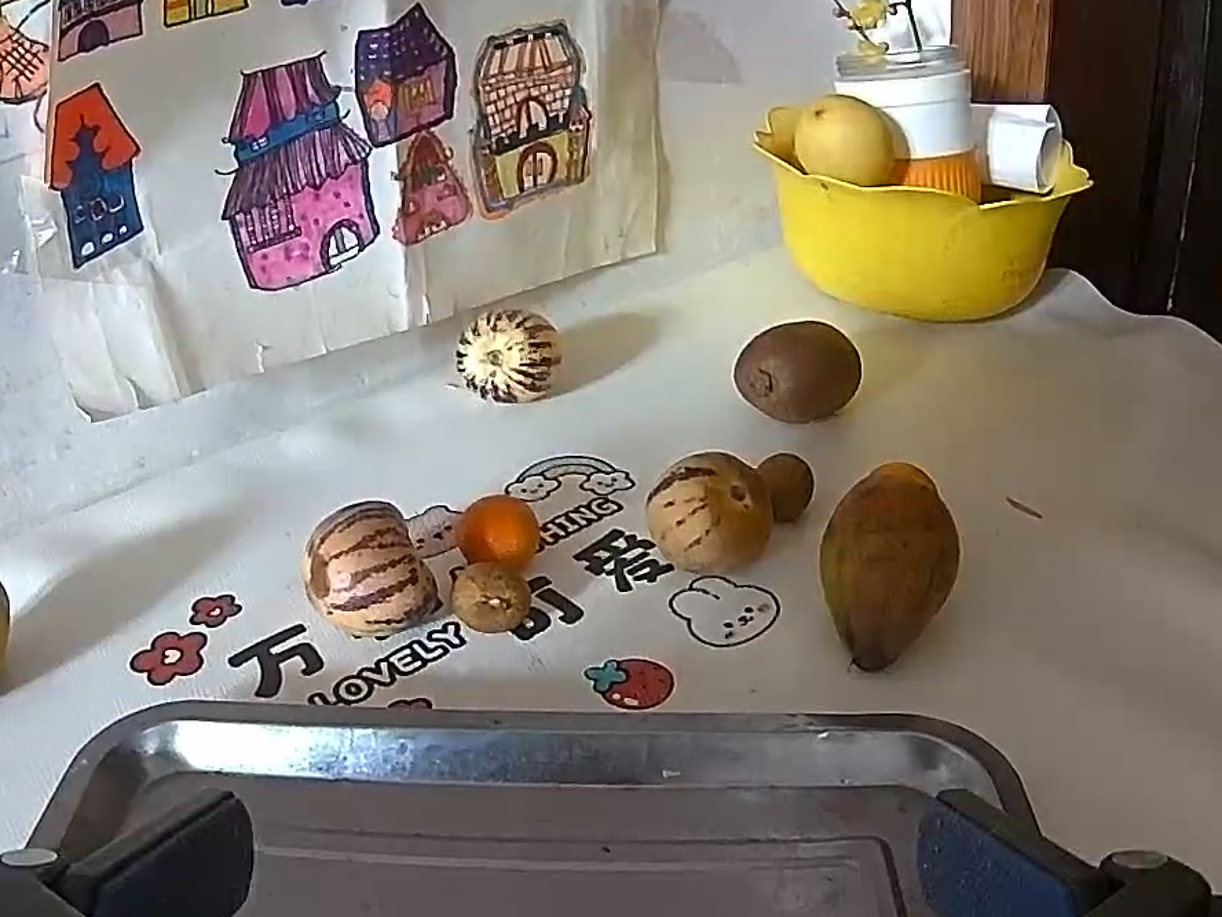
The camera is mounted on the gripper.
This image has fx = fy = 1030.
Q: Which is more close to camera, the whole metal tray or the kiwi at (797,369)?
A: whole metal tray
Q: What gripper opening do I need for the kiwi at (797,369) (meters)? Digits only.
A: 0.063
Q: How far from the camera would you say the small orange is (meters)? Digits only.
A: 0.407
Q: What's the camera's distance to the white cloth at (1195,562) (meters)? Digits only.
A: 0.401
